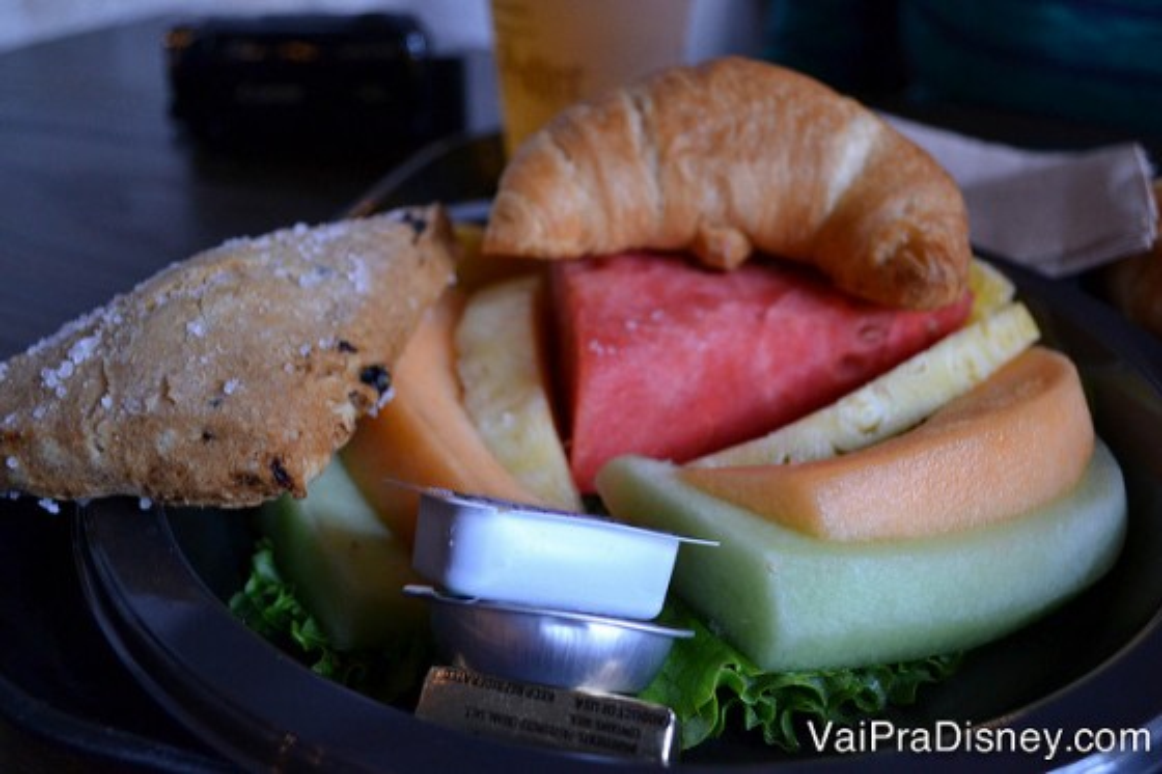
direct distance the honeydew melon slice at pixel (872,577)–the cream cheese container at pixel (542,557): 64 millimeters.
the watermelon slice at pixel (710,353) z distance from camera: 367 millimeters.
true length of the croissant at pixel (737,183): 105 millimeters.
